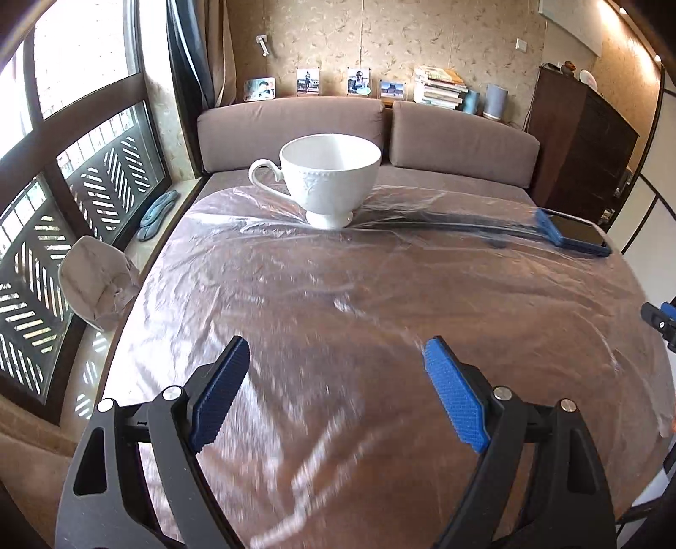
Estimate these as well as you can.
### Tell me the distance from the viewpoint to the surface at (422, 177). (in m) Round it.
1.16

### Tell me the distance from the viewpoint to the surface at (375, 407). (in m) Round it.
0.14

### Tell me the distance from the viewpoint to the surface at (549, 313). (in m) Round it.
0.17

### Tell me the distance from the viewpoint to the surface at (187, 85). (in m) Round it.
0.84

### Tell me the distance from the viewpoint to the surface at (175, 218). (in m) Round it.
0.99

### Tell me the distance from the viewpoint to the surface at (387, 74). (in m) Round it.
1.09

